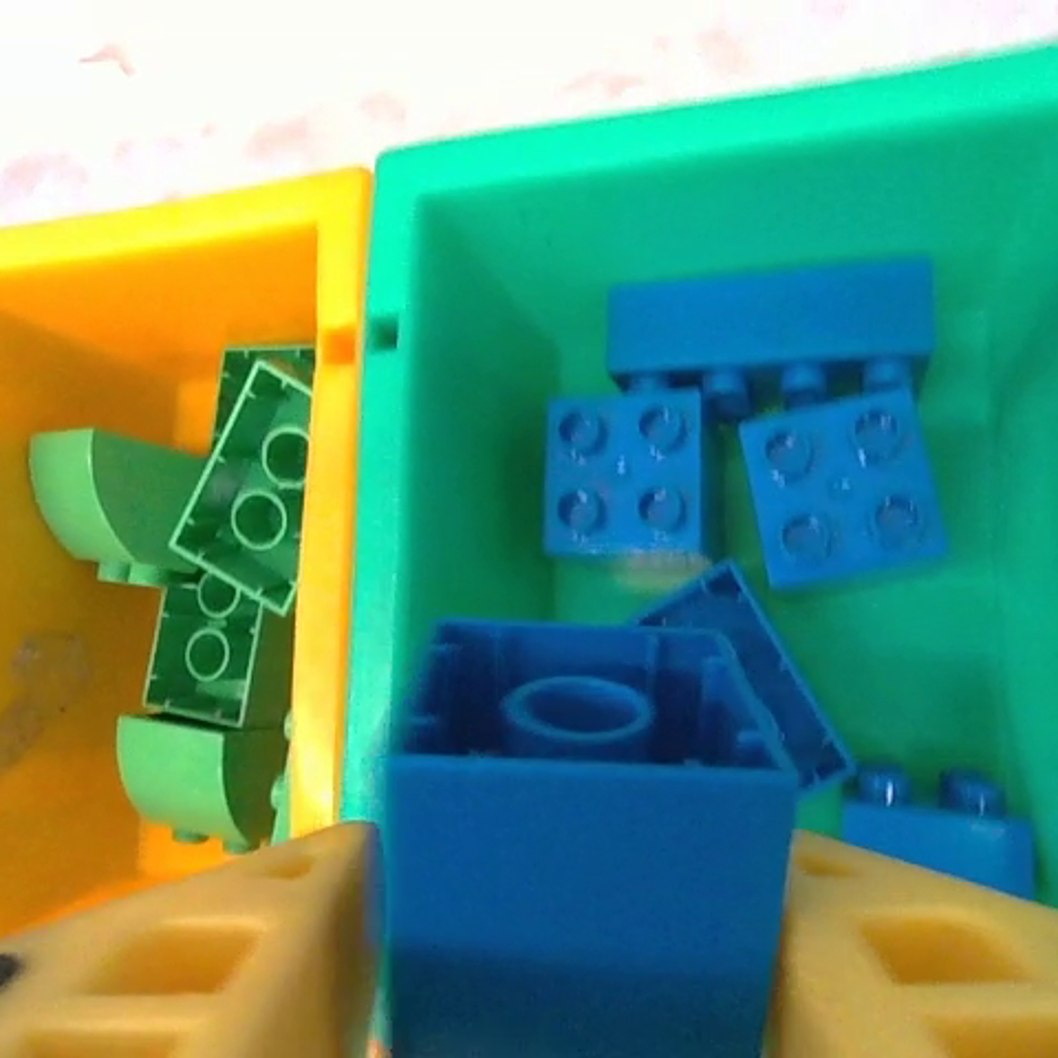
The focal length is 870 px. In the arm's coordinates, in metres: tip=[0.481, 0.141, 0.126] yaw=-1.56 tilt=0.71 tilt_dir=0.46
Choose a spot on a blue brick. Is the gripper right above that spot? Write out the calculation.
Blue brick: at (585, 772)
Spot straight below the gripper: (557, 865)
Offset right in the image ≈ 0.012 m
Offset up in the image ≈ 0.013 m
Image right, in the arm's axes = (cos(yaw), sin(yaw)) = (cos(-1.56), sin(-1.56)) = (0.011, -1.000)
Image up, in the arm's axes = (-sin(yaw), cos(yaw)) = (1.000, 0.011)
Move = offset right × image right + offset up × image up = 0.012 × (0.011, -1.000) + 0.013 × (1.000, 0.011) = (0.013, -0.012) m
New position = tip + move = (0.481, 0.141) + (0.013, -0.012) = (0.494, 0.129) m
Length of the move = √(0.013² + (-0.012)²) = 0.018 m
Lined up (within 0.02 m)? 0.018 < 0.02, so yes
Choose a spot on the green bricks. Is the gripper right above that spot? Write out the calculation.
Green bricks: at (245, 519)
Spot straight below the gripper: (557, 865)
Offset right in the image ≈ -0.097 m
Offset up in the image ≈ 0.057 m
Image right, in the arm's axes = (cos(yaw), sin(yaw)) = (cos(-1.56), sin(-1.56)) = (0.011, -1.000)
Image up, in the arm's axes = (-sin(yaw), cos(yaw)) = (1.000, 0.011)
Move = offset right × image right + offset up × image up = -0.097 × (0.011, -1.000) + 0.057 × (1.000, 0.011) = (0.056, 0.098) m
New position = tip + move = (0.481, 0.141) + (0.056, 0.098) = (0.537, 0.239) m
Length of the move = √(0.056² + 0.098²) = 0.113 m
Lined up (within 0.02 m)? 0.113 ≥ 0.02, so no
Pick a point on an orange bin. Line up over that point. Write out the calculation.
Orange bin: at (113, 232)
Spot straight below the gripper: (557, 865)
Offset right in the image ≈ -0.106 m
Offset up in the image ≈ 0.110 m
Image right, in the arm's axes = (cos(yaw), sin(yaw)) = (cos(-1.56), sin(-1.56)) = (0.011, -1.000)
Image up, in the arm's axes = (-sin(yaw), cos(yaw)) = (1.000, 0.011)
Move = offset right × image right + offset up × image up = -0.106 × (0.011, -1.000) + 0.110 × (1.000, 0.011) = (0.109, 0.107) m
New position = tip + move = (0.481, 0.141) + (0.109, 0.107) = (0.590, 0.248) m
Length of the move = √(0.109² + 0.107²) = 0.153 m
Lined up to begin with (within 0.02 m)? 0.153 ≥ 0.02, so no
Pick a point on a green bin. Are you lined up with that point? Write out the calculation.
Green bin: at (772, 100)
Spot straight below the gripper: (557, 865)
Offset right in the image ≈ 0.024 m
Offset up in the image ≈ 0.108 m
Image right, in the arm's axes = (cos(yaw), sin(yaw)) = (cos(-1.56), sin(-1.56)) = (0.011, -1.000)
Image up, in the arm's axes = (-sin(yaw), cos(yaw)) = (1.000, 0.011)
Move = offset right × image right + offset up × image up = 0.024 × (0.011, -1.000) + 0.108 × (1.000, 0.011) = (0.108, -0.023) m
New position = tip + move = (0.481, 0.141) + (0.108, -0.023) = (0.589, 0.118) m
Length of the move = √(0.108² + (-0.023)²) = 0.110 m
Lined up (within 0.02 m)? 0.110 ≥ 0.02, so no
